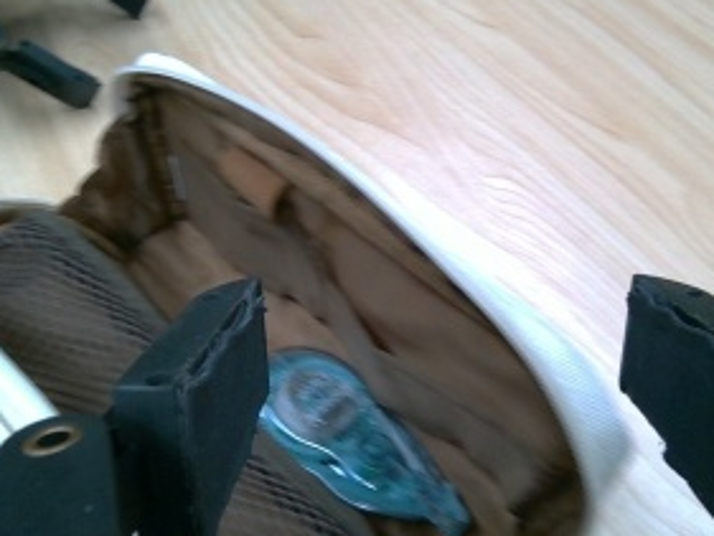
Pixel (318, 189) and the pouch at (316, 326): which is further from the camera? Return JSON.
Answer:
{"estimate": "pouch at (316, 326)"}
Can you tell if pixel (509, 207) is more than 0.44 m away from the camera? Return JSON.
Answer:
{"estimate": false}
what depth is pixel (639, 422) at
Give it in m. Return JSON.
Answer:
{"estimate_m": 0.212}
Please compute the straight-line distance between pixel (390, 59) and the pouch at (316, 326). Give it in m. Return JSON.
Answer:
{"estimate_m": 0.184}
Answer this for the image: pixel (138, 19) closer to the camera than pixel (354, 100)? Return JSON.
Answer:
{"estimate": false}
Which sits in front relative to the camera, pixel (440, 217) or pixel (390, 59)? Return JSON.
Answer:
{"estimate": "pixel (440, 217)"}
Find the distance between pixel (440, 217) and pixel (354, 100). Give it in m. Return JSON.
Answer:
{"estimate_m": 0.094}
